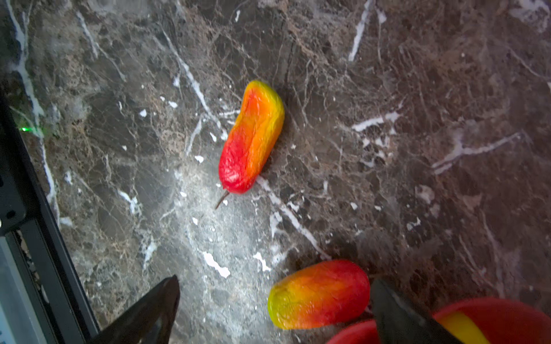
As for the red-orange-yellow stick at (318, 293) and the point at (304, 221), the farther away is the point at (304, 221).
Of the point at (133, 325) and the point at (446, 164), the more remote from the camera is the point at (446, 164).
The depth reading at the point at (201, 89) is 180 millimetres.
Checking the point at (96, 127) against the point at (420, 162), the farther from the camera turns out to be the point at (96, 127).
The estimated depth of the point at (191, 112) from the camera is 181 millimetres.
